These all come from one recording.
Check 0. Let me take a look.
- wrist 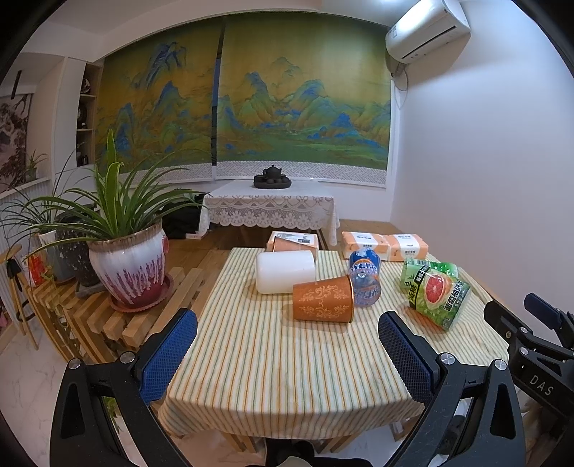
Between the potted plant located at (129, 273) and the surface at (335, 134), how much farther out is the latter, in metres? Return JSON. {"value_m": 1.36}
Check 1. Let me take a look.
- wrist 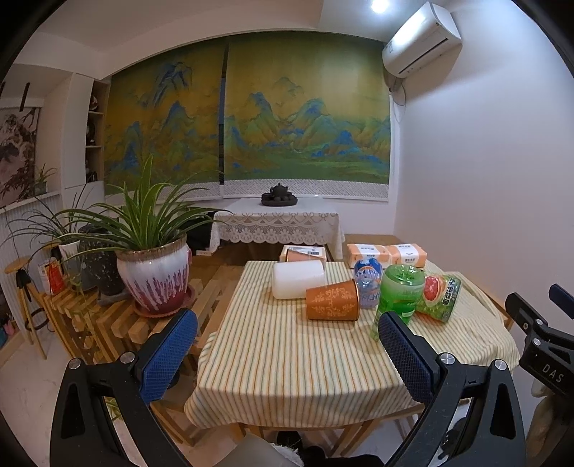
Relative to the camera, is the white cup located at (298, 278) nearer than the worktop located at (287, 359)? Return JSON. {"value": false}
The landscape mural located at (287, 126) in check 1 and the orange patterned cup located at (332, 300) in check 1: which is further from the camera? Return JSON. {"value": "landscape mural"}
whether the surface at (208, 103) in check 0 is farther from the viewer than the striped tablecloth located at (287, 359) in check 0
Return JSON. {"value": true}
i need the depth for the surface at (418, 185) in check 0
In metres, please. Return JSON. {"value_m": 1.42}
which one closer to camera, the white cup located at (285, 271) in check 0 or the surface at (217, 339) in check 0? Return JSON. {"value": "surface at (217, 339) in check 0"}
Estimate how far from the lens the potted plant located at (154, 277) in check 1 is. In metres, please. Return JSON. {"value_m": 0.34}
